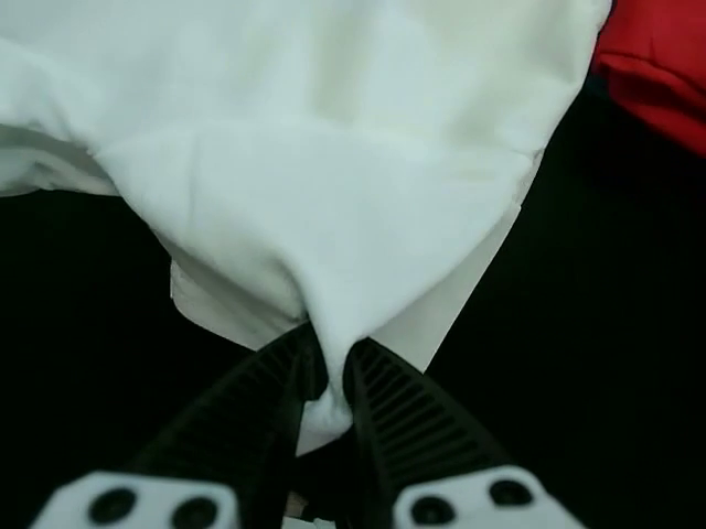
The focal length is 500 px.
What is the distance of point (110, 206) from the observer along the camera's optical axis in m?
0.20

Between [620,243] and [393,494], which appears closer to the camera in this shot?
[393,494]

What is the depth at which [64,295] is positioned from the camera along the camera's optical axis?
0.693ft

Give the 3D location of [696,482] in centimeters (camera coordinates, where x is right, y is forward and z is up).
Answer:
(16.4, 23.3, -10.5)

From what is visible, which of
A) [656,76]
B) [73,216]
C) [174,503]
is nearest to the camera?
[174,503]

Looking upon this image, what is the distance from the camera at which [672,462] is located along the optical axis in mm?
231

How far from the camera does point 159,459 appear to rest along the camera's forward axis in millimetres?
86

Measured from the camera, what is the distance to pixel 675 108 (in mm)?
157

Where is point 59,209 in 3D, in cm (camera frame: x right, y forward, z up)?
(-11.8, 20.5, 2.0)

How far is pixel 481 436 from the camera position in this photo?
0.304 feet

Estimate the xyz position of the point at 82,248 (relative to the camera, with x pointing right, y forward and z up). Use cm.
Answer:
(-11.0, 20.8, 0.4)

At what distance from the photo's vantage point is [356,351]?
0.415 ft

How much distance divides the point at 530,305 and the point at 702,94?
10.1 cm

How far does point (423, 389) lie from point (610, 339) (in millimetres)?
149

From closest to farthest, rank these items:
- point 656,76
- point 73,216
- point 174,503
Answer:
point 174,503 → point 656,76 → point 73,216

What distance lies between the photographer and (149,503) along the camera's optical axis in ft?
0.24

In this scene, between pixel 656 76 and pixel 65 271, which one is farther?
pixel 65 271

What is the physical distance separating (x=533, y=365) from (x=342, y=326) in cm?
12.4

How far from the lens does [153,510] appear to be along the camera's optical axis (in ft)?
0.24

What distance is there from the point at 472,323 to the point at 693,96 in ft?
0.37

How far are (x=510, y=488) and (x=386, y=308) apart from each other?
6.3 cm

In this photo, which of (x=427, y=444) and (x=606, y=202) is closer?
(x=427, y=444)

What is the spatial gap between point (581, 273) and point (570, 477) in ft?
0.31
